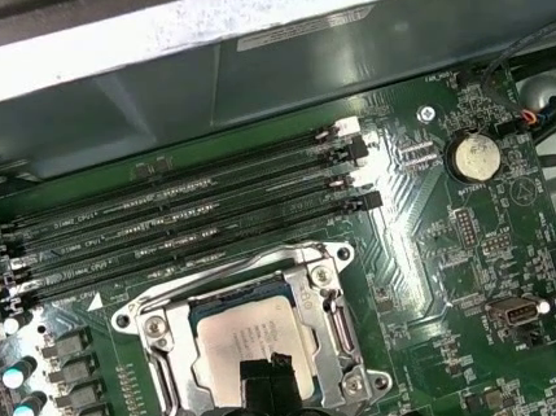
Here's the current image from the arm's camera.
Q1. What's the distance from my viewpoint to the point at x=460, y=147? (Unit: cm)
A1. 22

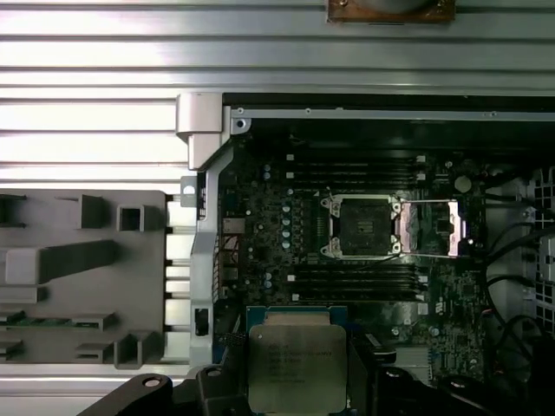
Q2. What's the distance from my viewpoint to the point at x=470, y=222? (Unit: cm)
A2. 40

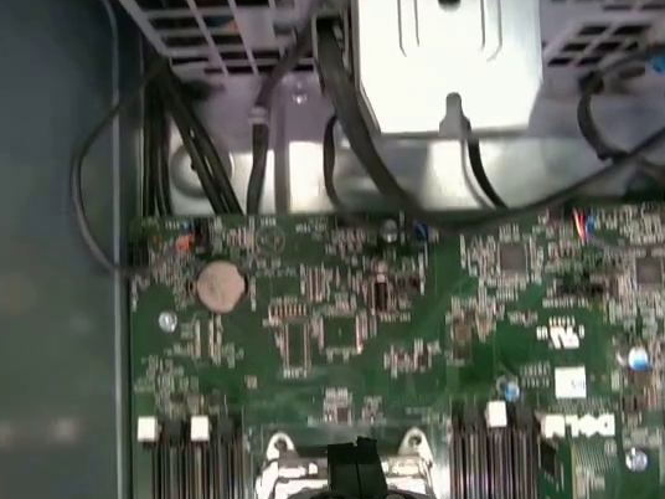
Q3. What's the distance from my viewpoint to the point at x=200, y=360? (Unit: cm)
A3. 20

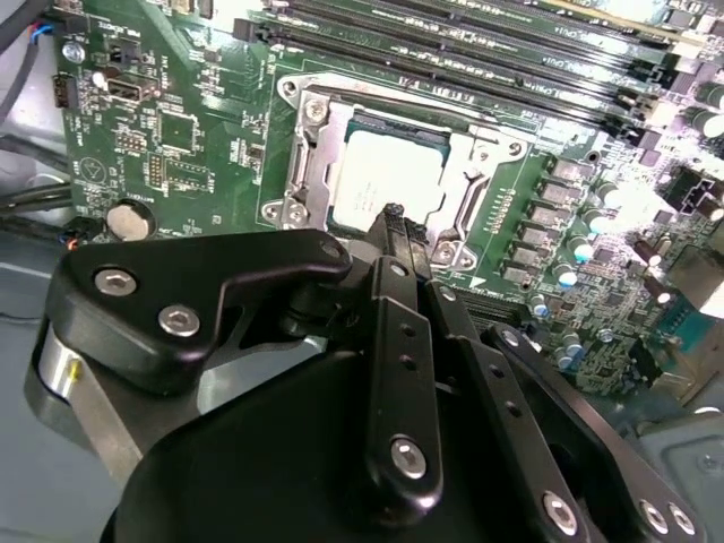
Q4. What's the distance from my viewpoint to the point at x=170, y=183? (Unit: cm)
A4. 20

